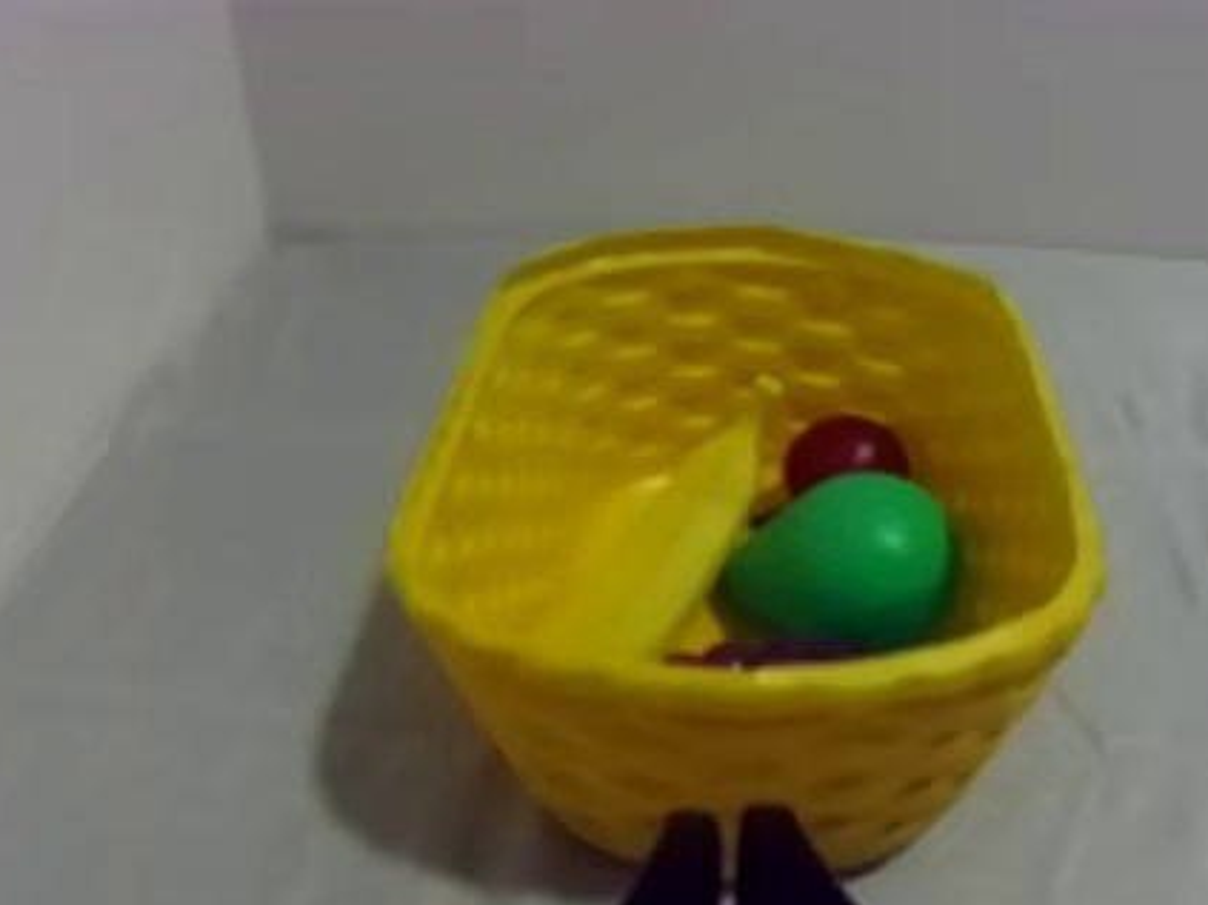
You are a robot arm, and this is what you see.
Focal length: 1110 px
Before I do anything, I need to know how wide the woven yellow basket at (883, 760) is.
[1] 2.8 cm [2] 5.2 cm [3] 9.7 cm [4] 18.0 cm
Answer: 4
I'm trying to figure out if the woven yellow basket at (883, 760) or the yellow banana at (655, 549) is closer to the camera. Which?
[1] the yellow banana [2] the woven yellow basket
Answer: 2
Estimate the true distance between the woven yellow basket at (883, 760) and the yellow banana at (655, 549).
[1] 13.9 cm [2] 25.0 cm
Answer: 1
